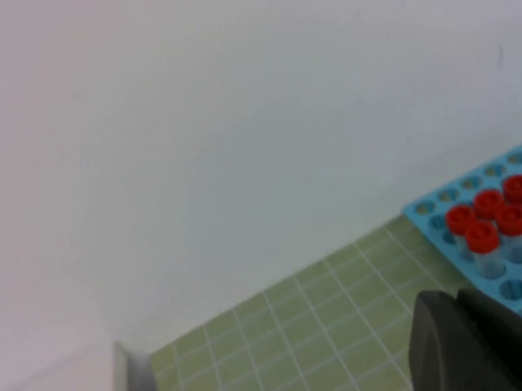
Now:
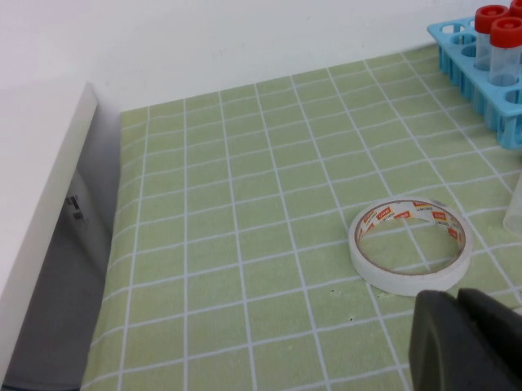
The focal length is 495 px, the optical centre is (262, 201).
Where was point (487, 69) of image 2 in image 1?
[472, 261]
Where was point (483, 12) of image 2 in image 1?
[452, 218]
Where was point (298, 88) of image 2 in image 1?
[304, 290]
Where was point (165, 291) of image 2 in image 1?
out of view
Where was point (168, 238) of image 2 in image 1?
out of view
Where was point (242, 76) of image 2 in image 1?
[251, 290]
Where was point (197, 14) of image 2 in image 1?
[198, 258]
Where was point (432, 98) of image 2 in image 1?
[430, 279]
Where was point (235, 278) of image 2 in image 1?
out of view
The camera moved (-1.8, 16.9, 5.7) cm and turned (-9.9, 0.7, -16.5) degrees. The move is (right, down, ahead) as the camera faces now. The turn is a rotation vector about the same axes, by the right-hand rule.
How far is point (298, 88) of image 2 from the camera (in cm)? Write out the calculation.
Match in image 1: (304, 290)
Lens distortion: small
With the camera's turn undone = (304, 290) rotated by (9.9, -0.7, 16.5) degrees = (283, 212)
Parallax in y = 212 − 88 = 124 px
Pixels from centre = 212 − 201 = 11 px
Depth = (focal length × move down − pixels from centre × move ahead) ÷ parallax = (495 × 16.9 − 11 × 5.7) ÷ 124 = (8365.5 − 62.7) ÷ 124 = 8302.8 ÷ 124 = 67.0 cm
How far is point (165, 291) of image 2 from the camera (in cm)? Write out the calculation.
Match in image 1: out of view, so can't triangulate
Estimated depth ≈ 42.7 cm
